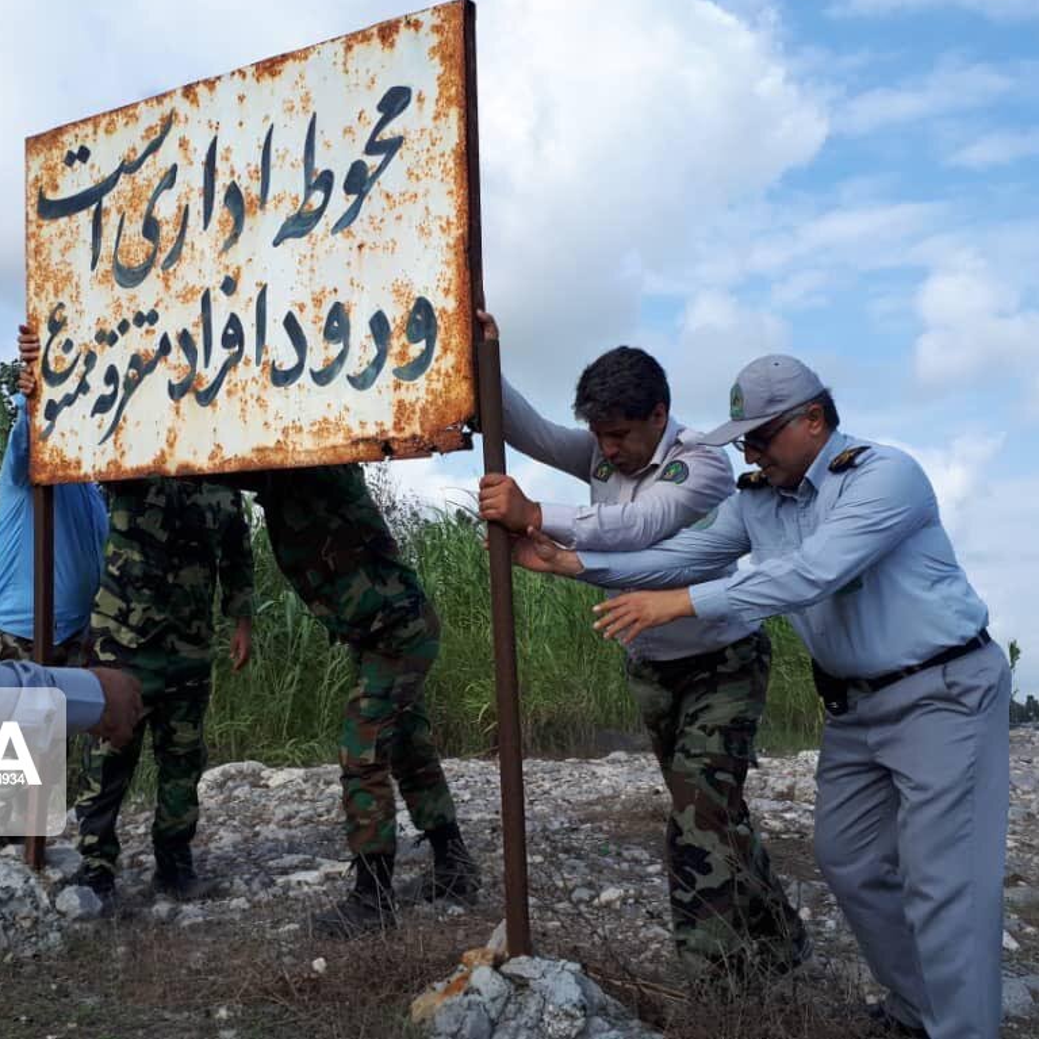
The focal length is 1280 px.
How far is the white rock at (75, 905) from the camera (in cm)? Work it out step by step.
Edge pixels: (53, 904), (103, 904)
Physical size ≈ 16.3 cm
Apparent size = 103 - 53 = 50 px
Distance = focal length × physical size / apparent size = 1280 × 16.3 / 50 = 417.3 cm
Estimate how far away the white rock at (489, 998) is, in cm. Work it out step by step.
Edge pixels: (476, 967), (502, 1012)
Physical size ≈ 12.4 cm
Apparent size = √((502 - 476)² + (1012 - 967)²) = 52 px
Distance = focal length × physical size / apparent size = 1280 × 12.4 / 52 = 305.2 cm
